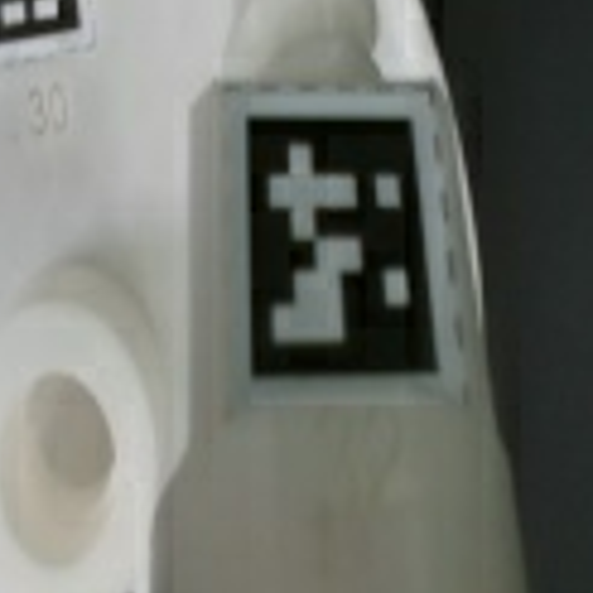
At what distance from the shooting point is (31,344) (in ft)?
0.589

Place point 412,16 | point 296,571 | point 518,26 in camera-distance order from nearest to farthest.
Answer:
point 296,571
point 412,16
point 518,26

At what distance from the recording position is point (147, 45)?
0.610 ft

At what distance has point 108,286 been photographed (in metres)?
0.189

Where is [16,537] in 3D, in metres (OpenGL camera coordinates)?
(-0.069, -0.033, -0.188)

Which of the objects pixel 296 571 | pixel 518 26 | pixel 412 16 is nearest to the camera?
pixel 296 571

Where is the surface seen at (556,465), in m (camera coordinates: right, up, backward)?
(0.073, -0.026, -0.213)

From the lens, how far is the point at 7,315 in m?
0.185

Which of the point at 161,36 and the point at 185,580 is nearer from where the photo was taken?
the point at 185,580

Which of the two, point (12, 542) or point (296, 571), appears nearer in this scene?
point (296, 571)

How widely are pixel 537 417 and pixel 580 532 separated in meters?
0.024

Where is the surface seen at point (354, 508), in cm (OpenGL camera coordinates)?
(0.5, -1.1, -7.2)

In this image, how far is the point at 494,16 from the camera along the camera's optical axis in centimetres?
19.8

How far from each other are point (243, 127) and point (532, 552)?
0.158 meters

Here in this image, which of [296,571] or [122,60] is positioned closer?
[296,571]

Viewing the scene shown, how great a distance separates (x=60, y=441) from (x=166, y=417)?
1.06 inches

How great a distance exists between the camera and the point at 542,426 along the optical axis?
0.693 feet

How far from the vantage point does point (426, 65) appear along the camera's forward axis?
18.0 cm

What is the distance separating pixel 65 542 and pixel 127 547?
0.016 meters

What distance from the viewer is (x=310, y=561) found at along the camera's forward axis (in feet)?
0.233

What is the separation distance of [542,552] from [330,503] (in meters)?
0.160

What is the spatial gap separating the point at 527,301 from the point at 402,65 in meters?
0.056

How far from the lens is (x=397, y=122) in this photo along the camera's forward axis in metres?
0.086
